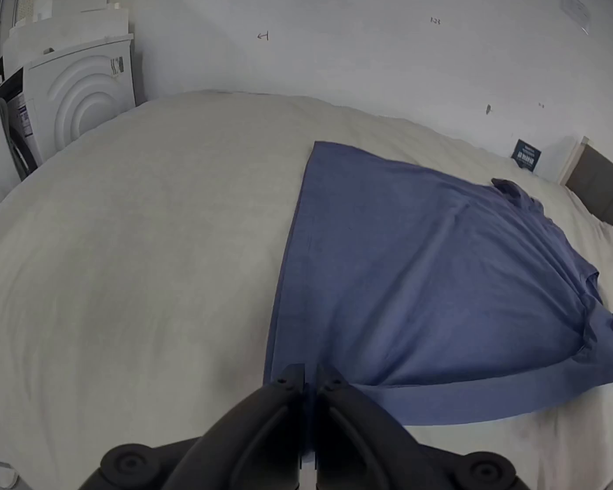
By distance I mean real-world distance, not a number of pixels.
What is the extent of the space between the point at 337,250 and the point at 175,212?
0.670 feet

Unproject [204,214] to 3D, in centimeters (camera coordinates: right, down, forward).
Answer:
(-12.5, -3.8, 28.7)

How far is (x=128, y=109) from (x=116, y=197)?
0.94 m

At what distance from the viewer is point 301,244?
257 mm

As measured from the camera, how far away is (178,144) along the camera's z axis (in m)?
0.44

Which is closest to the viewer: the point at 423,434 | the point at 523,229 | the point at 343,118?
the point at 423,434

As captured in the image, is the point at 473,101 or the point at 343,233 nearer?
the point at 343,233

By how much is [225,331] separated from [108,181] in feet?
1.19

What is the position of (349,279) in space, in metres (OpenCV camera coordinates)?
(0.041, 0.033, 0.233)

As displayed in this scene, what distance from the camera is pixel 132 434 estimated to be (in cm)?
11.4

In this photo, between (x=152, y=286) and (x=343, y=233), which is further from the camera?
(x=343, y=233)

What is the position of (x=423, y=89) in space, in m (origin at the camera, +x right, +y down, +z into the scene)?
(0.464, -0.640, 0.810)

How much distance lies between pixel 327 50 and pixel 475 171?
2.339ft

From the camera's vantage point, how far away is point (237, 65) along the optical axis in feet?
2.82

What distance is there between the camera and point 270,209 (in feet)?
1.00

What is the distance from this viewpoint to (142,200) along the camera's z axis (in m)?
0.30

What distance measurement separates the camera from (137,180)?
33.5 cm

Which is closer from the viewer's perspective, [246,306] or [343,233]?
[246,306]

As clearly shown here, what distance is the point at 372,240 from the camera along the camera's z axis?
10.87 inches

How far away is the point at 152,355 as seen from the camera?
0.16 m

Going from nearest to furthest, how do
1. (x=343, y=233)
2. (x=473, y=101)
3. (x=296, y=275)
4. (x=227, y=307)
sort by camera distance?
1. (x=227, y=307)
2. (x=296, y=275)
3. (x=343, y=233)
4. (x=473, y=101)

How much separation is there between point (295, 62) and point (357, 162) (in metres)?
0.74

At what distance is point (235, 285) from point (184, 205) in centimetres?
14.9
